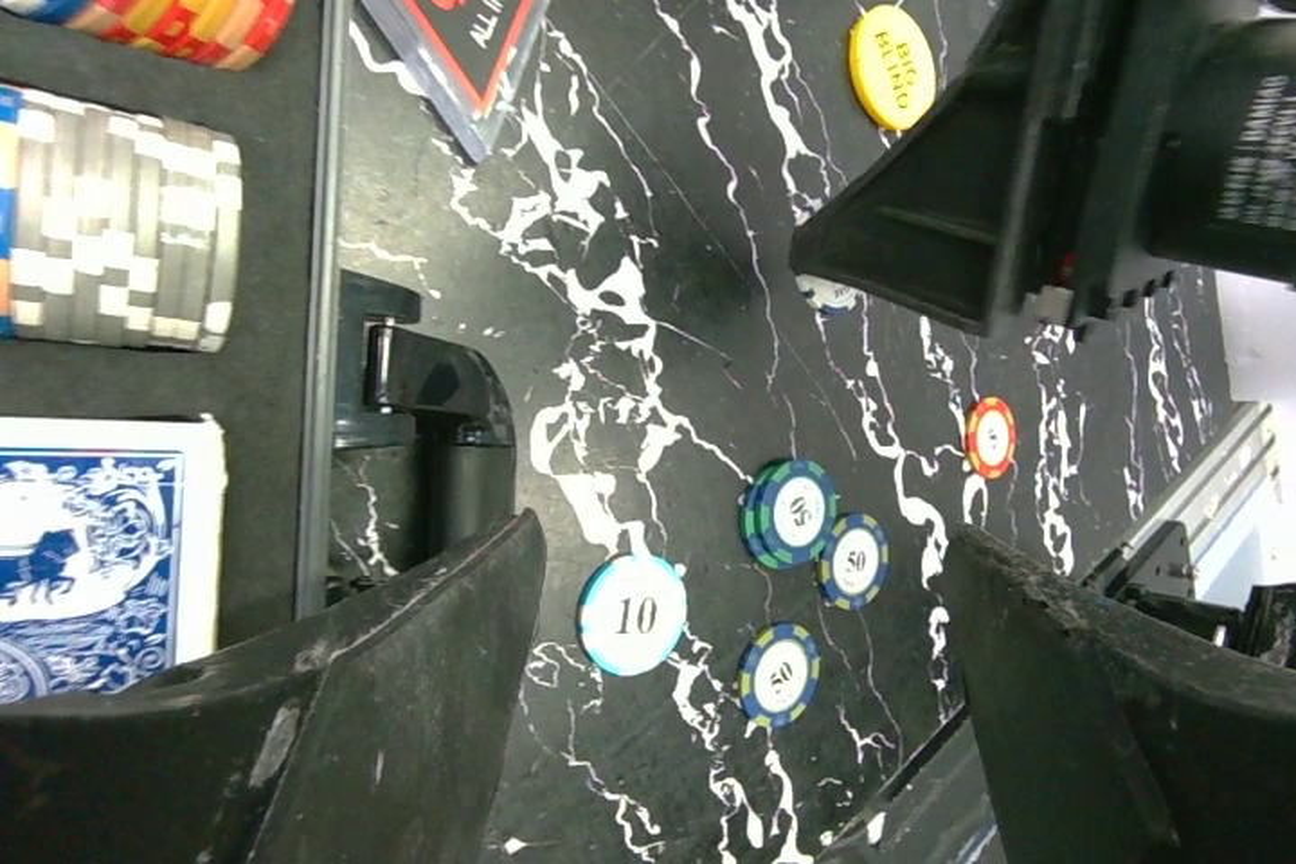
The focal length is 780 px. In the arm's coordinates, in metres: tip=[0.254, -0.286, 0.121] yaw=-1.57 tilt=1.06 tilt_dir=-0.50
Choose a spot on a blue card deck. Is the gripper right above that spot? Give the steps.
Blue card deck: at (90, 558)
Where the gripper would land: (504, 497)
Gap right in the image: about -0.095 m
Gap up in the image: about -0.002 m
Image right, in the arm's axes = (cos(yaw), sin(yaw)) = (cos(-1.57), sin(-1.57)) = (0.001, -1.000)
Image up, in the arm's axes = (-sin(yaw), cos(yaw)) = (1.000, 0.001)
Move = gap right * image right + gap up * image up = -0.095 * (0.001, -1.000) + (-0.002) * (1.000, 0.001) = (-0.002, 0.095) m
Goal = tip + move = (0.254, -0.286) + (-0.002, 0.095) = (0.252, -0.191) m
Distance to move = sqrt((-0.002)^2 + 0.095^2) = 0.095 m
Lined up (within 0.02 m)? 0.095 >= 0.02, so no
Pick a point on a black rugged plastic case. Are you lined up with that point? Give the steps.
Black rugged plastic case: at (328, 216)
Where the gripper would land: (504, 497)
Gap right in the image: about -0.060 m
Gap up in the image: about 0.061 m
Image right, in the arm's axes = (cos(yaw), sin(yaw)) = (cos(-1.57), sin(-1.57)) = (0.001, -1.000)
Image up, in the arm's axes = (-sin(yaw), cos(yaw)) = (1.000, 0.001)
Move = gap right * image right + gap up * image up = -0.060 * (0.001, -1.000) + 0.061 * (1.000, 0.001) = (0.061, 0.060) m
Goal = tip + move = (0.254, -0.286) + (0.061, 0.060) = (0.315, -0.226) m
Distance to move = sqrt(0.061^2 + 0.060^2) = 0.086 m
Lined up (within 0.02 m)? 0.086 >= 0.02, so no
